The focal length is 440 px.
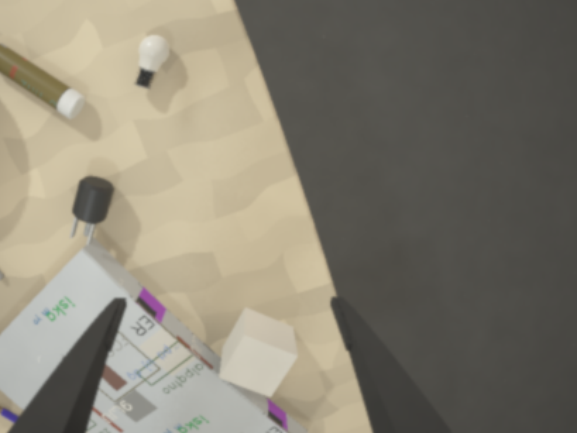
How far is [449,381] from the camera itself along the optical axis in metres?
1.271

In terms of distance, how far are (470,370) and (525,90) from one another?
83.9cm

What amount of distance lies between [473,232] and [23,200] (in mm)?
1106

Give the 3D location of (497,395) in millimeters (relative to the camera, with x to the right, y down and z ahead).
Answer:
(722, 607, 1315)

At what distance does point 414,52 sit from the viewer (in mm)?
995

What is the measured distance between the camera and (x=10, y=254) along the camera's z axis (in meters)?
0.287

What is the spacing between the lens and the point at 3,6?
237 millimetres

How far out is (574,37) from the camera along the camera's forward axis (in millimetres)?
1013

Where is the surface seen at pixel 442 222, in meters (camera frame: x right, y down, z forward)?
(0.406, 0.018, 1.119)

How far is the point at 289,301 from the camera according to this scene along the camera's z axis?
314 millimetres

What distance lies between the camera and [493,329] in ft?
4.043

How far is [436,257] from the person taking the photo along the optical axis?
114.5cm

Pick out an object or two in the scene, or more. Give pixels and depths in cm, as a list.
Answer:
- block (258, 353): 28.0 cm
- marker (27, 75): 23.8 cm
- plug (90, 203): 25.6 cm
- book (140, 370): 29.5 cm
- bulb (151, 59): 24.5 cm

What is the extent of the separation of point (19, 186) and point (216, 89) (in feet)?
0.523
